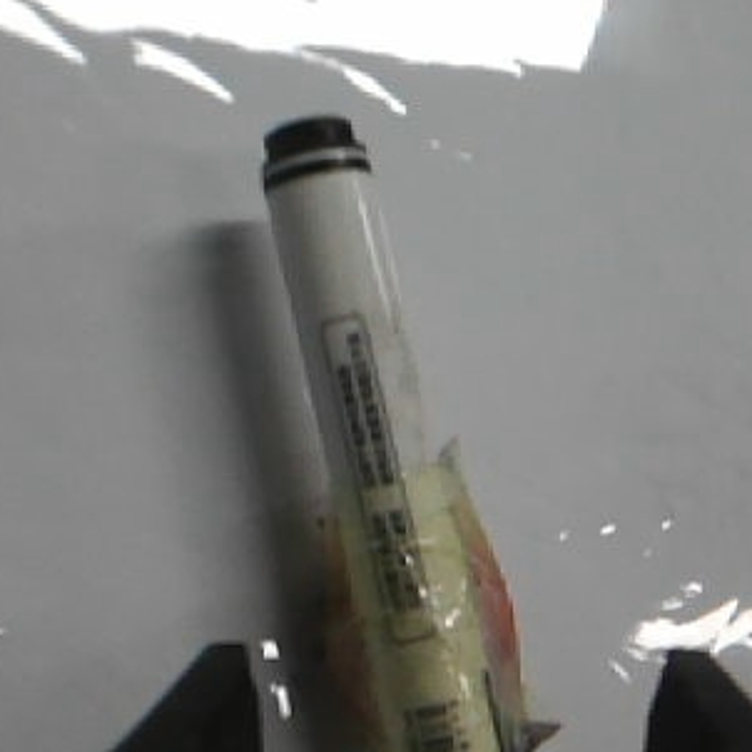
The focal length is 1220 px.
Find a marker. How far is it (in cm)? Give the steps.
Location: (419, 601)
Endpoints: (349, 588), (471, 562)
Apparent size = √((471 - 349)² + (588 - 562)²) = 125 px
Physical size ≈ 1.7 cm
Depth = focal length × physical size / apparent size = 1220 × 1.7 / 125 = 16.6 cm
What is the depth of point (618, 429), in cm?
20.9
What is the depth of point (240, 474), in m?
0.180
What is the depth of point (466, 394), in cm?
19.8
